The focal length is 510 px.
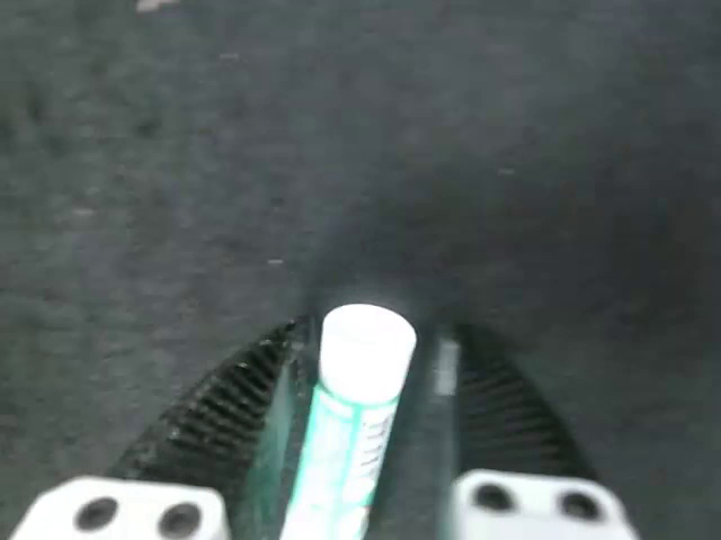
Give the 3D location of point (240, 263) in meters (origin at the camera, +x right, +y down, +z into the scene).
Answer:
(-0.027, 0.000, 0.120)

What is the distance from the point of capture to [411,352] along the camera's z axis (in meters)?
0.129

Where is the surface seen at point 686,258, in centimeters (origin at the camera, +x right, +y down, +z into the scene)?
(7.2, -0.1, 11.1)

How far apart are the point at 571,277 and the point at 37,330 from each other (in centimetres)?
13.4

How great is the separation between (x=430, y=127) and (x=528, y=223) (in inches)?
1.17

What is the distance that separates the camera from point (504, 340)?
0.125 metres

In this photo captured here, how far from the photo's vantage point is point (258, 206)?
0.372ft

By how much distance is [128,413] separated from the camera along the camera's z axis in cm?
14.5

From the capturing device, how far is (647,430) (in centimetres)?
13.1

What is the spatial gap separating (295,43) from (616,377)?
106 millimetres

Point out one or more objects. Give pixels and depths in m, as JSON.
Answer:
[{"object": "tube", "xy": [361, 371], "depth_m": 0.120}]

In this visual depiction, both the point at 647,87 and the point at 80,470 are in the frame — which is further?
the point at 80,470

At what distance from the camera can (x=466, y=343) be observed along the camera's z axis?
0.396ft

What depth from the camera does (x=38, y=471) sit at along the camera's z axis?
0.159 m

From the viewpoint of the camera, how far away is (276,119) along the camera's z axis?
10.4 cm

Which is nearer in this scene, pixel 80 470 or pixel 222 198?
pixel 222 198

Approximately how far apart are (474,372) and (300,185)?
0.054 metres
